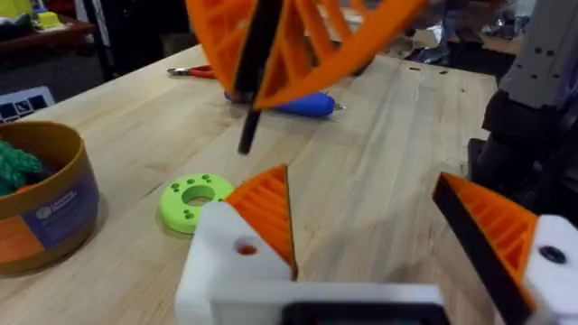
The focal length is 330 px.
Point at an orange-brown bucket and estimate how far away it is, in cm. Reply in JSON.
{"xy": [47, 212], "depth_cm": 29.1}
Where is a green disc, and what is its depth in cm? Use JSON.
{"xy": [197, 189], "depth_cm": 40.6}
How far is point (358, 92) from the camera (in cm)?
71.2
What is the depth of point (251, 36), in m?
0.120
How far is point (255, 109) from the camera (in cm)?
12.8
